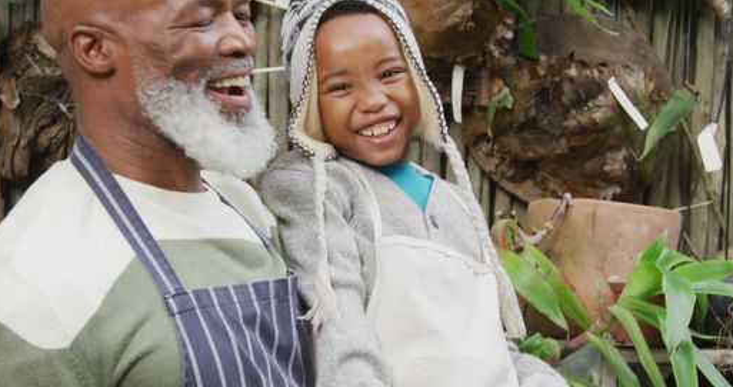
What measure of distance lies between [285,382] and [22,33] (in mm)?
1618

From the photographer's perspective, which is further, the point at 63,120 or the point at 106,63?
the point at 63,120

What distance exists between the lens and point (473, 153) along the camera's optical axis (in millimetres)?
3266

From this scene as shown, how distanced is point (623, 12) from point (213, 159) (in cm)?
218

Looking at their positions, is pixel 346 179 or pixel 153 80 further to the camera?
pixel 346 179

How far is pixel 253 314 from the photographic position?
4.92ft

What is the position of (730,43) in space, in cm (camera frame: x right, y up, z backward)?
(103, 42, -354)

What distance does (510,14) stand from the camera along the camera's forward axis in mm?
3191

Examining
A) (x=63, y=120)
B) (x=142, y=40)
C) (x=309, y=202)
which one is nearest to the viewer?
(x=142, y=40)

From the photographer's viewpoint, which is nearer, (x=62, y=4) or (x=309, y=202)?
(x=62, y=4)

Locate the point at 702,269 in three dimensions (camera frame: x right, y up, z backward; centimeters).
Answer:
(68, -15, -252)

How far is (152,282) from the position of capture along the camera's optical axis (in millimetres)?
1412

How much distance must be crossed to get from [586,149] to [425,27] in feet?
1.84

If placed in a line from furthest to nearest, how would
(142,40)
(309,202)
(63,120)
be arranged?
(63,120) → (309,202) → (142,40)

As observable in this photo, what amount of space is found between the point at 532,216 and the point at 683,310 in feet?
2.15

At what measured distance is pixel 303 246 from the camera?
1.71m

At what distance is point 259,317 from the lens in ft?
4.95

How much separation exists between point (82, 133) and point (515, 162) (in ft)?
6.08

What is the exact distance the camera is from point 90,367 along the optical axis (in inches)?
52.1

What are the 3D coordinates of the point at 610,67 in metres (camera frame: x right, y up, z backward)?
(0.63, 0.32, -3.21)

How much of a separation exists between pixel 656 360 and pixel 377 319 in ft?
3.97

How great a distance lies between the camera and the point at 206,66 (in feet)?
4.92

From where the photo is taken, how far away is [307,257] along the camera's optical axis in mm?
1686
